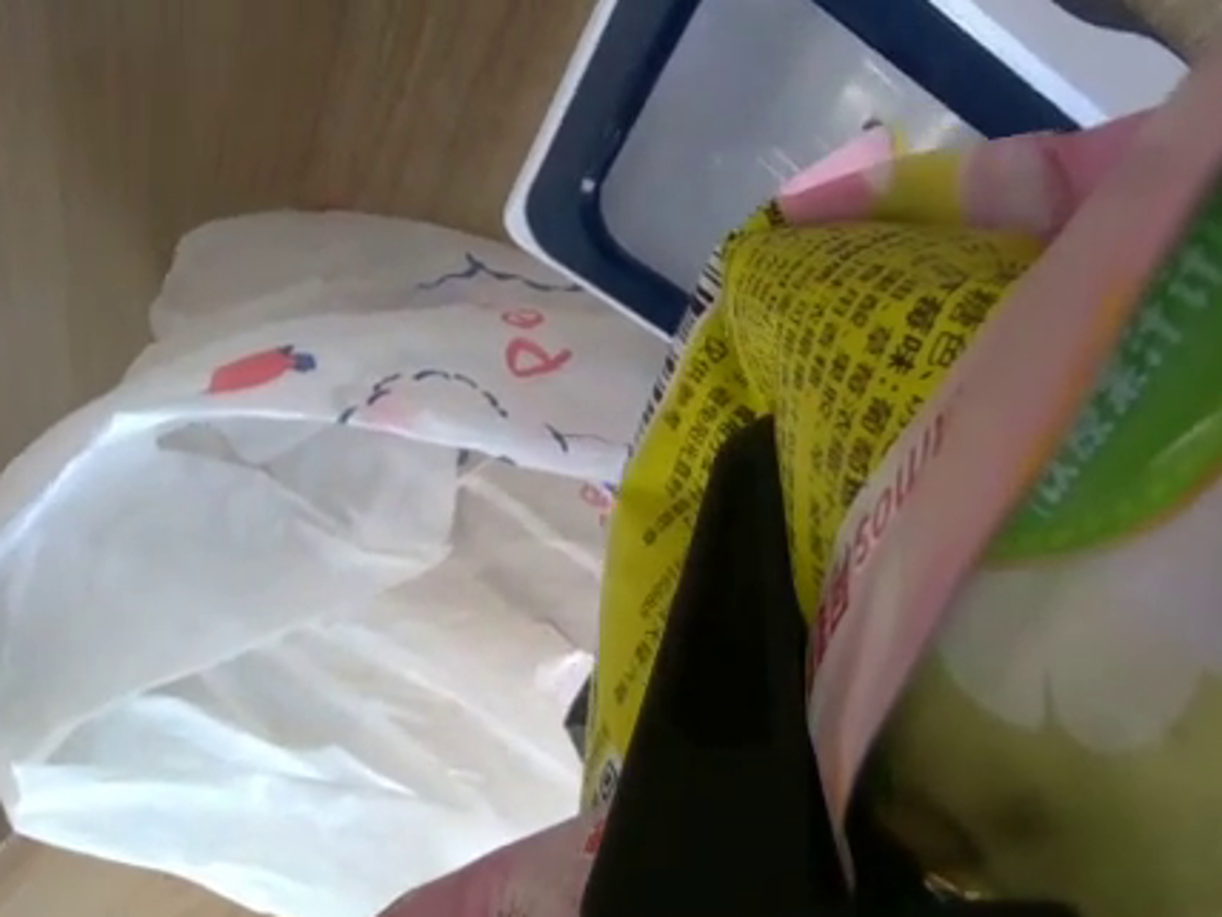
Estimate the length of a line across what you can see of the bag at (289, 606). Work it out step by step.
Physical span ~ 22.0 cm
Endpoints: (198, 882), (416, 226)
Span in the image = sqrt((416 - 198)**2 + (882 - 226)**2) = 691 px
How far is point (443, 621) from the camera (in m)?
0.390
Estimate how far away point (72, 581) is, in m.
0.300
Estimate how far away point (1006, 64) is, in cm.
14.0
